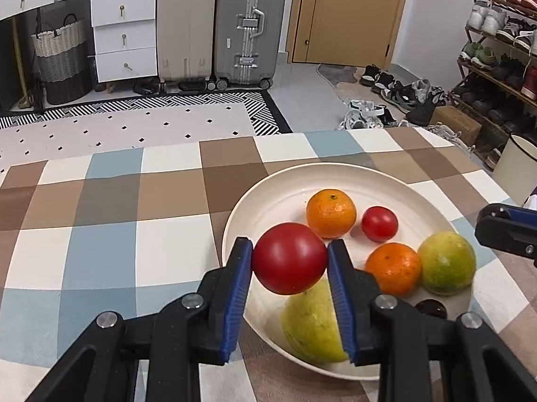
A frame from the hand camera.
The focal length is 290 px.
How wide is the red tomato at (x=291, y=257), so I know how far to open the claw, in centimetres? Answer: 3.1 centimetres
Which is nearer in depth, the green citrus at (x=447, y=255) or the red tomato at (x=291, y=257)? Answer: the red tomato
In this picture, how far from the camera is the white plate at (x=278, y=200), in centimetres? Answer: 24.8 centimetres
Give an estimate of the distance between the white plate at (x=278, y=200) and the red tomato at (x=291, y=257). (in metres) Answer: 0.139 metres
